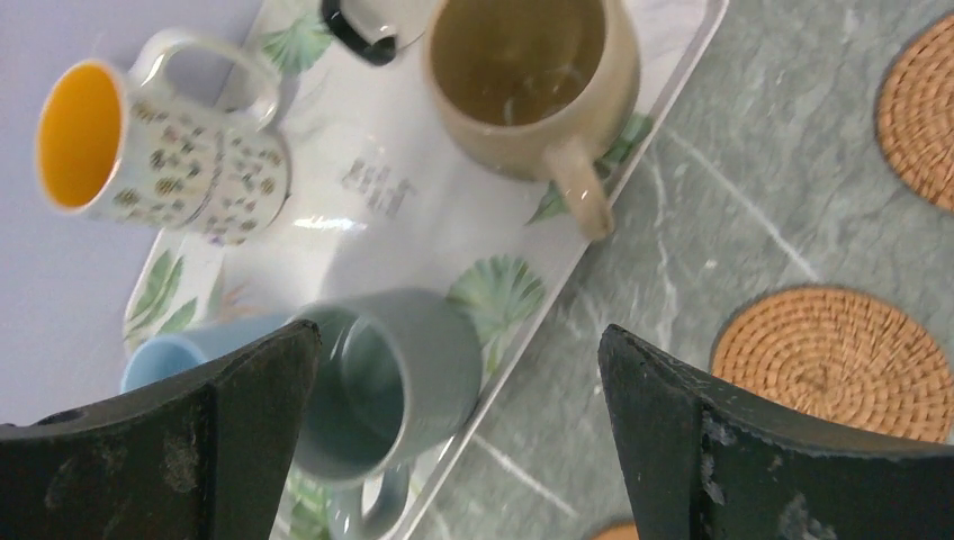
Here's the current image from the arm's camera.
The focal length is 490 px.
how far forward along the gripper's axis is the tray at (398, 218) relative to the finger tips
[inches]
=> Around 6.0 inches to go.
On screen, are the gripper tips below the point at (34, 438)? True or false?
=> False.
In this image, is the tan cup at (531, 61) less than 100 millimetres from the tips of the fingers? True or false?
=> False.
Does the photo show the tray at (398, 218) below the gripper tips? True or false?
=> False.
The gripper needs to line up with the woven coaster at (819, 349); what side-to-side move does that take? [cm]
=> It's 17.5 centimetres right.
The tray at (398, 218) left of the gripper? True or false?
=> True.
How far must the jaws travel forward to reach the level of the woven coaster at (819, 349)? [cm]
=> 4.1 centimetres.
